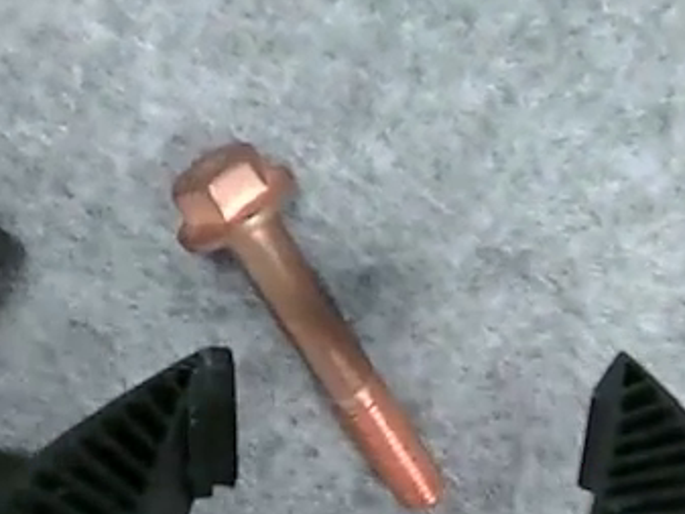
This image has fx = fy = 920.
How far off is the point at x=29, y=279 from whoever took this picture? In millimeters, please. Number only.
154
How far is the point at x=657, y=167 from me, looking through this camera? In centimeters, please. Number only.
14
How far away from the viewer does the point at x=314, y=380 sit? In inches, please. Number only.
6
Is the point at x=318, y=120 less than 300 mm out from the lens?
Yes.
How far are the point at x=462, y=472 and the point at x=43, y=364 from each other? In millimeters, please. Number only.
76
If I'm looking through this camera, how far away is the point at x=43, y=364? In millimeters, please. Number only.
161
